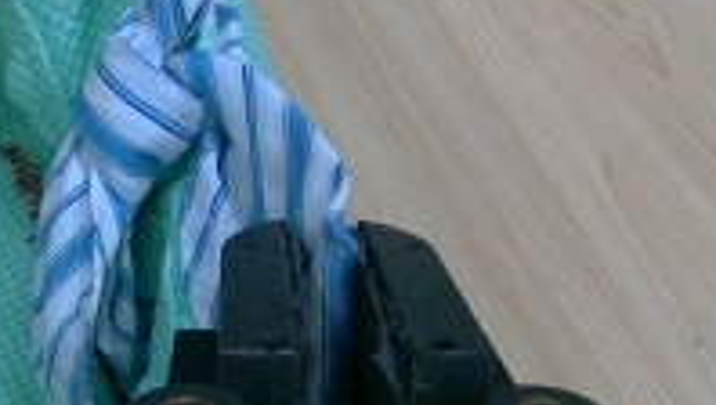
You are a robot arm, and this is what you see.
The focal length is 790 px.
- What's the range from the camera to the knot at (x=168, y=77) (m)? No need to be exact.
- roughly 0.10 m
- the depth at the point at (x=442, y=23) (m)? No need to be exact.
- roughly 0.25 m
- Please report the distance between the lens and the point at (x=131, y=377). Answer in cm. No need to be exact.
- roughly 11 cm
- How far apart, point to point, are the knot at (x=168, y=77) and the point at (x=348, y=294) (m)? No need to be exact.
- roughly 0.03 m
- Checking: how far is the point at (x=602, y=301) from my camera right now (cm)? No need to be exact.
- roughly 22 cm
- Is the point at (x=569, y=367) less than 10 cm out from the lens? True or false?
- false
